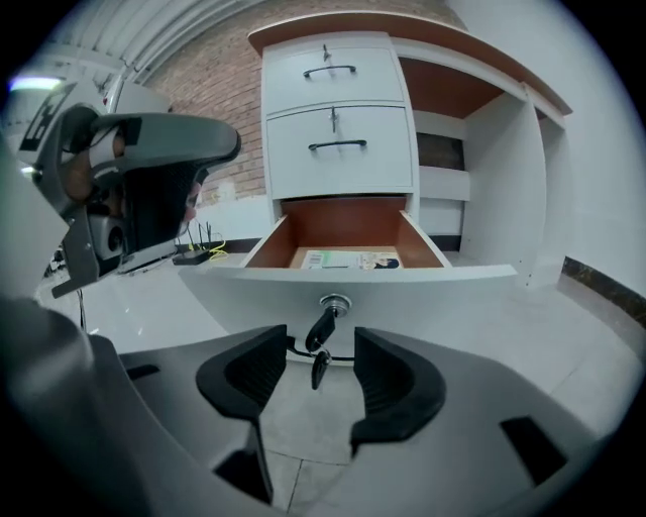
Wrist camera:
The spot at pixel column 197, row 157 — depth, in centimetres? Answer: The depth is 7.2 cm.
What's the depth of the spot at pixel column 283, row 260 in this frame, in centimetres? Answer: Looks like 32.9 cm.
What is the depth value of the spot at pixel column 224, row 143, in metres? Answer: 0.080 m or so.
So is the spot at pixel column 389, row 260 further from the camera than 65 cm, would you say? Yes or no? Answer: no
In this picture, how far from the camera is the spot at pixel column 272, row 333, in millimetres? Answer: Depth: 84 mm.
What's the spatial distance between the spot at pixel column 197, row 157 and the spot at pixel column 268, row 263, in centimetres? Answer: roughly 21.4 cm
